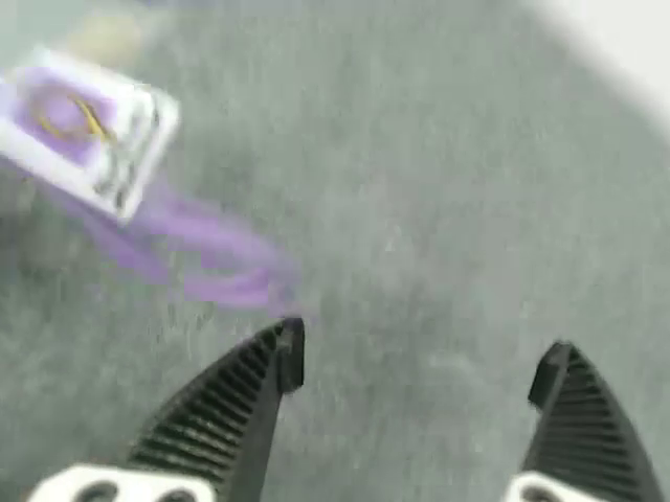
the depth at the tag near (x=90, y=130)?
About 273 mm.
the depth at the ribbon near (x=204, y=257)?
About 280 mm.
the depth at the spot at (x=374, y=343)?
About 308 mm.
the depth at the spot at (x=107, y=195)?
About 268 mm.
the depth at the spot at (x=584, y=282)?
About 392 mm.
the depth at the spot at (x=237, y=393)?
About 97 mm.
